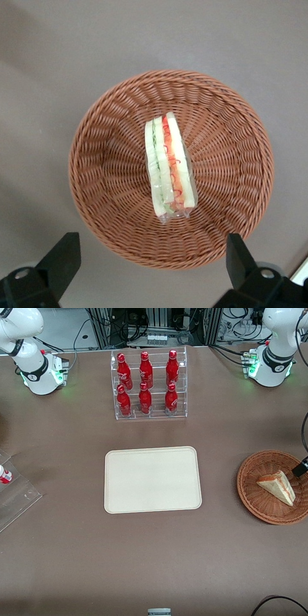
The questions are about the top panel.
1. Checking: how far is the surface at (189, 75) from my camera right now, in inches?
13.0 inches
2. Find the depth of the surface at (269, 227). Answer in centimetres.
40.7 centimetres
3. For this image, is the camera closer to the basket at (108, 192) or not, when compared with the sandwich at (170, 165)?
no
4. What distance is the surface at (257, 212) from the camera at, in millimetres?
348 millimetres
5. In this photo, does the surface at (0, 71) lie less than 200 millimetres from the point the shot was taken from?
no
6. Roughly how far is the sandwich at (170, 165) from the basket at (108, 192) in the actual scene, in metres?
0.149 metres
